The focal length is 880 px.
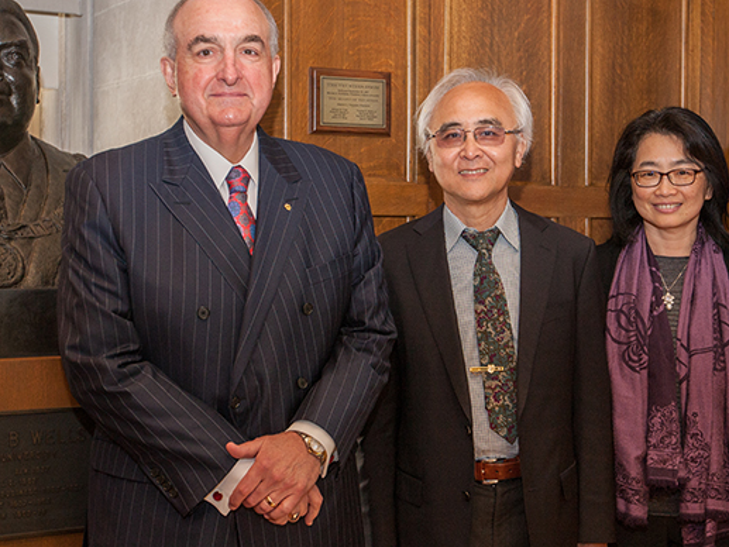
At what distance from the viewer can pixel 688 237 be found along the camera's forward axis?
2.29m

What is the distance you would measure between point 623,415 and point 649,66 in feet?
5.05

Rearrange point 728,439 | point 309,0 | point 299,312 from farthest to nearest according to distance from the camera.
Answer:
point 309,0
point 728,439
point 299,312

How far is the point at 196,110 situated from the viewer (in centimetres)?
182

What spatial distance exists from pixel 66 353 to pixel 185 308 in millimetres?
240

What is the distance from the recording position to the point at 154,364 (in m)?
1.73

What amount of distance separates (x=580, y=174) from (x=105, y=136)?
5.65 feet

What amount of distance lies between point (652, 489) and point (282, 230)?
1.15 meters

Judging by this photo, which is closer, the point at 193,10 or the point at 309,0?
the point at 193,10

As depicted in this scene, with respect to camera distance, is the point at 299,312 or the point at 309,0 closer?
the point at 299,312

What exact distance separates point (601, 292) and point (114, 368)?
1.15 m

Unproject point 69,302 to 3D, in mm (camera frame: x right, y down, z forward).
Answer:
(-558, 56, 1714)

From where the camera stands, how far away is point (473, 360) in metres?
2.02

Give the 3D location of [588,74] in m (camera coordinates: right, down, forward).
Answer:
(0.79, -0.70, 3.08)

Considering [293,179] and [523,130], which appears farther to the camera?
[523,130]

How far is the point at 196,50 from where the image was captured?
6.02 ft

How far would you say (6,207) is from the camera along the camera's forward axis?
2.25 m

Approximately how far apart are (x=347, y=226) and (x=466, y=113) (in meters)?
0.47

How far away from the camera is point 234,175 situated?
1838 mm

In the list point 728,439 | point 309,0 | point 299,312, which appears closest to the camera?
point 299,312

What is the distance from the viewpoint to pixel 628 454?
7.03ft

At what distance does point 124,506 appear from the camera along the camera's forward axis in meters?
1.72

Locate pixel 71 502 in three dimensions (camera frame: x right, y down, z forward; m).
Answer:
(-0.70, 0.55, 2.15)
